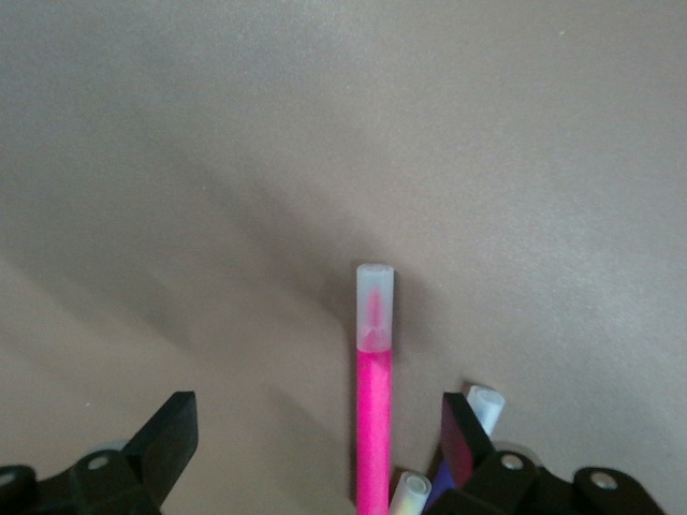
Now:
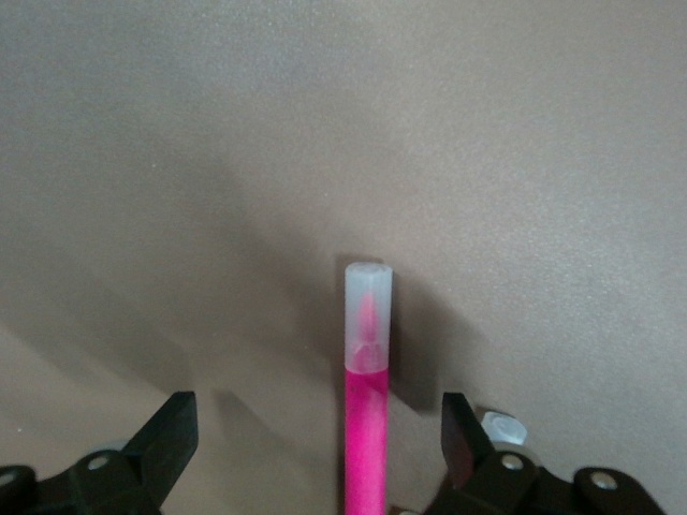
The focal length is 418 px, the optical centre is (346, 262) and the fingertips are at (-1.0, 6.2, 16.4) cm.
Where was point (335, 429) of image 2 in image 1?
[340, 391]
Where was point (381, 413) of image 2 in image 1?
[386, 385]
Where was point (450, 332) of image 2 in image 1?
[441, 319]
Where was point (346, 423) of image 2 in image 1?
[356, 394]
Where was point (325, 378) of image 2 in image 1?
[330, 346]
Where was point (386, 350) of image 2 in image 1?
[390, 333]
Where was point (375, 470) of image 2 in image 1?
[381, 437]
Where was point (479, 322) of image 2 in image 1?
[464, 312]
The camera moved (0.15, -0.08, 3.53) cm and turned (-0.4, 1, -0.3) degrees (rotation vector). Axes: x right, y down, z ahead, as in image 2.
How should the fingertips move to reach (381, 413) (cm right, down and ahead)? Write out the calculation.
Match in image 1: (386, 385)
Lens distortion: small
Corrected for the turn = (386, 385) rotated by (0.4, -1, 0.3) degrees = (378, 382)
Parallax in y = 382 − 413 = -31 px
Pixels from centre = 382 − 262 = 120 px
Depth = (focal length × move down − pixels from centre × move ahead) / parallax = (418 × (-0.08) − 120 × 3.53) / (-31) = (-33.44 − 423.6) / (-31) = -457.04 / (-31) = 14.7 cm
Right of the camera = (x − centre x) × depth / focal length = (381 − 346) × 14.7 / 418 = 1.2 cm
Down from the camera = (y − centre y) × depth / focal length = (413 − 262) × 14.7 / 418 = 5.3 cm
From the fingertips = (right, down, depth) − fingertips = (1.2, 5.3, 14.7) − (-1.0, 6.2, 16.4) = (2.2, -0.9, -1.7) cm
Between the fingers? maybe
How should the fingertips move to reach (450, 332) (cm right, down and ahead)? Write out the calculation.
Match in image 1: (441, 319)
Lens distortion: small
Corrected for the turn = (441, 319) rotated by (0.4, -1, 0.3) degrees = (433, 316)
Parallax in x = 433 − 450 = -17 px
Pixels from centre = 433 − 346 = 87 px
Depth = (focal length × move right − pixels from centre × move ahead) / parallax = (418 × 0.15 − 87 × 3.53) / (-17) = (62.7 − 307.11) / (-17) = -244.41 / (-17) = 14.4 cm
Right of the camera = (x − centre x) × depth / focal length = (450 − 346) × 14.4 / 418 = 3.6 cm
Down from the camera = (y − centre y) × depth / focal length = (332 − 262) × 14.4 / 418 = 2.4 cm
From the fingertips = (right, down, depth) − fingertips = (3.6, 2.4, 14.4) − (-1.0, 6.2, 16.4) = (4.6, -3.8, -2.0) cm
Between the fingers? no
